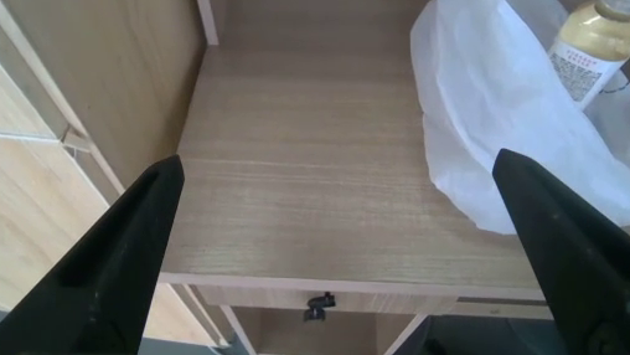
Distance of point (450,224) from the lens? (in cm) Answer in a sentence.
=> Point (450,224) appears at a camera distance of 40.4 cm.
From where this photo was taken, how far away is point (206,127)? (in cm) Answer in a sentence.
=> The distance from the camera to point (206,127) is 46.2 cm.
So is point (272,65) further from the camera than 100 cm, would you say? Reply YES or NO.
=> NO.
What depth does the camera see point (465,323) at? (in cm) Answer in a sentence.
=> Point (465,323) lies at roughly 104.2 cm from the camera.
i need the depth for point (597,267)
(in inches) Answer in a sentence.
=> Point (597,267) lies at roughly 3.3 in from the camera.
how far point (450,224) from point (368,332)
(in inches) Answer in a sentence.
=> The vector from point (450,224) to point (368,332) has a length of 22.7 in.
